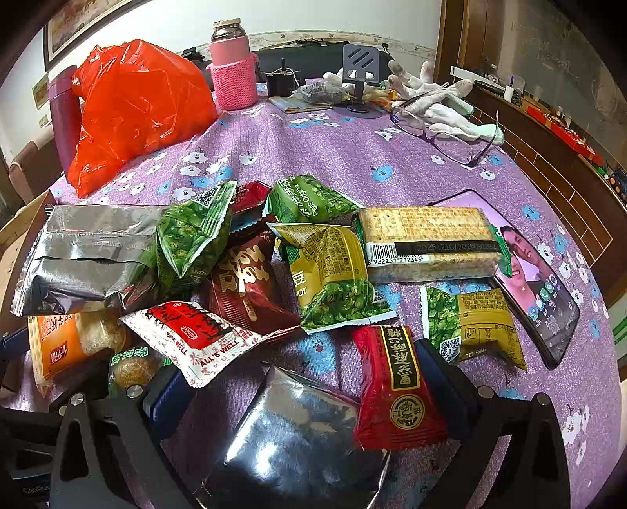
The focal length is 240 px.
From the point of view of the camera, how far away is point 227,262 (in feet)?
0.350

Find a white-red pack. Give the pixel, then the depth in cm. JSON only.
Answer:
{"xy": [196, 337], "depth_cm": 8.0}

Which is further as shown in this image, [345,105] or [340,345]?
[345,105]

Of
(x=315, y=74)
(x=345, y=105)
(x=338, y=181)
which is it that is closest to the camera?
(x=338, y=181)

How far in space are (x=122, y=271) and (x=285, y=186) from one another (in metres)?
0.104

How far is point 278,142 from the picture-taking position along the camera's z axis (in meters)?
0.230

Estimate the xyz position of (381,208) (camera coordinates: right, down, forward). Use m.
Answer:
(0.046, -0.039, 0.145)

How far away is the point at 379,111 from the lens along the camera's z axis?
33.8 centimetres

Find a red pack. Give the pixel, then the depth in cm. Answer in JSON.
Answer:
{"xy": [396, 388], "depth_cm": 7.7}

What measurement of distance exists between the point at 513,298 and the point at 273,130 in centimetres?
28.3

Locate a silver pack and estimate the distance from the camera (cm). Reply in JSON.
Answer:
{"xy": [298, 439], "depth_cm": 7.8}

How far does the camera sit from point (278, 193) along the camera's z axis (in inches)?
5.51

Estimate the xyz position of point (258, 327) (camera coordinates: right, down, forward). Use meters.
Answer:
(-0.023, 0.026, 0.105)

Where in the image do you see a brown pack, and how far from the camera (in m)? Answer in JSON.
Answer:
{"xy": [247, 282], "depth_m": 0.102}

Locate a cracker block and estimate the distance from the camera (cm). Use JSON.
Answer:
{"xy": [431, 243], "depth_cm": 12.5}

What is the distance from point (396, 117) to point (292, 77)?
0.238 metres

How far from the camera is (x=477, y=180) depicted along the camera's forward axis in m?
0.210

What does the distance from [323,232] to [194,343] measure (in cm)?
7.5

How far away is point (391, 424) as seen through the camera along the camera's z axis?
0.069 metres

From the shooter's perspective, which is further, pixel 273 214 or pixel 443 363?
pixel 273 214

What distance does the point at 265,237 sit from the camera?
0.386ft

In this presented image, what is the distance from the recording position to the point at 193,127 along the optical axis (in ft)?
0.873

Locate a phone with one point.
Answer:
[537,282]
